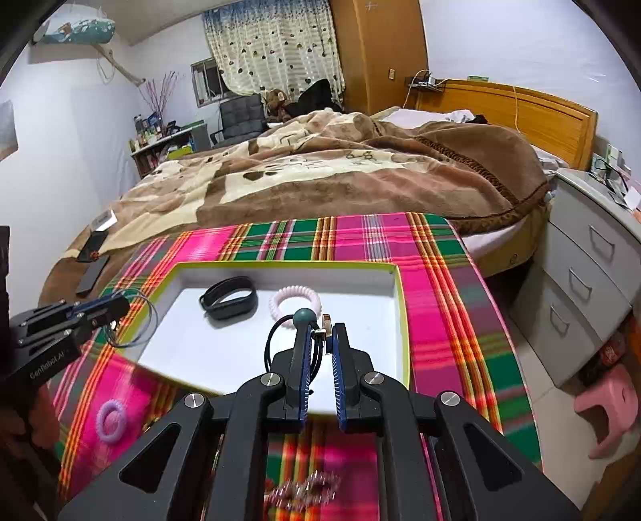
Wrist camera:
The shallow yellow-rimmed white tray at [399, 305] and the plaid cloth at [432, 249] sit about 0.14 m from each other.
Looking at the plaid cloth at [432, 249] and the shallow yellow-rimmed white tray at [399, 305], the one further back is the plaid cloth.
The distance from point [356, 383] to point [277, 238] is 0.32 m.
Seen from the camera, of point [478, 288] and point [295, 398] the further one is point [478, 288].
